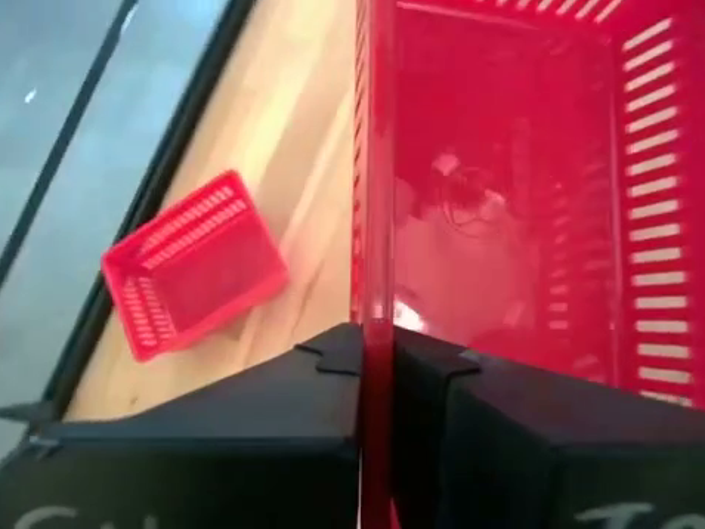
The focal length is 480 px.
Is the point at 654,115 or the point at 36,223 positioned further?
the point at 36,223

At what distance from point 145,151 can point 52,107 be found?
50.6 cm

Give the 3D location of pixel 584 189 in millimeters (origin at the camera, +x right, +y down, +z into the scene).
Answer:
(90, -29, 193)

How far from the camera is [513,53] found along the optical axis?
191 millimetres

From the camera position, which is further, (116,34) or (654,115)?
(116,34)

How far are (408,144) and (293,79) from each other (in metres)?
0.35

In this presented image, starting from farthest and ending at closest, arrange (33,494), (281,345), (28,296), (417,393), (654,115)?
1. (28,296)
2. (281,345)
3. (654,115)
4. (417,393)
5. (33,494)

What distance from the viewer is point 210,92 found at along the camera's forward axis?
1.659 ft

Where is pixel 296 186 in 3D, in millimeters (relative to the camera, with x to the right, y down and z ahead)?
(-54, -73, 453)

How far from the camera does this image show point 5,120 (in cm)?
173.2

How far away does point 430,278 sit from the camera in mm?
176

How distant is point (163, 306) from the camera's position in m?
0.45

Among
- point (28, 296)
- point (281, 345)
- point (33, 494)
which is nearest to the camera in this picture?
point (33, 494)

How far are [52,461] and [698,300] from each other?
0.615 ft

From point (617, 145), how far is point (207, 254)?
357 mm

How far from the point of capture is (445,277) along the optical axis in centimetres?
17.7

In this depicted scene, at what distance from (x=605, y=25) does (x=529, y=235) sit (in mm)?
94

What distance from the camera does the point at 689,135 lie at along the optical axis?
0.17 meters

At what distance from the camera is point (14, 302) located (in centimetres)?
149.5

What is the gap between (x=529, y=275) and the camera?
18.4 centimetres

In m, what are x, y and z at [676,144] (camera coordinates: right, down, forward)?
(0.112, -0.042, 0.174)

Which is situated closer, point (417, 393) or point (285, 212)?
point (417, 393)
